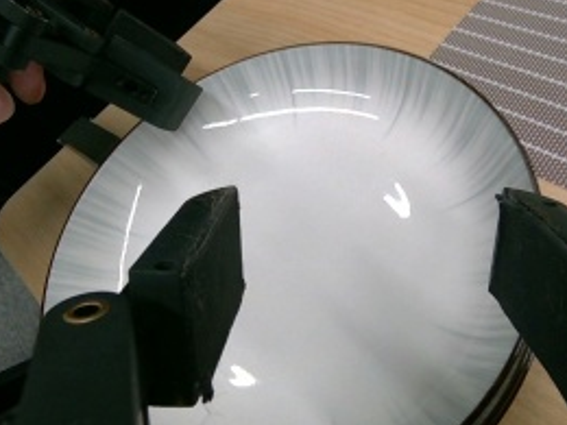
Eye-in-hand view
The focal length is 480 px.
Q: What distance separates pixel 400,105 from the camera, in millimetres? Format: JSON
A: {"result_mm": 192}
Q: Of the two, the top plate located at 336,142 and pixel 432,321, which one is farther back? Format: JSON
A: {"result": "top plate located at 336,142"}
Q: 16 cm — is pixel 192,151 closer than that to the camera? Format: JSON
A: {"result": false}
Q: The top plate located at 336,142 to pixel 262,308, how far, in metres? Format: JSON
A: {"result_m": 0.078}
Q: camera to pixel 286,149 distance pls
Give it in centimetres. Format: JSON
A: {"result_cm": 21.8}
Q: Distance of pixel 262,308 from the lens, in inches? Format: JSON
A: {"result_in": 7.7}
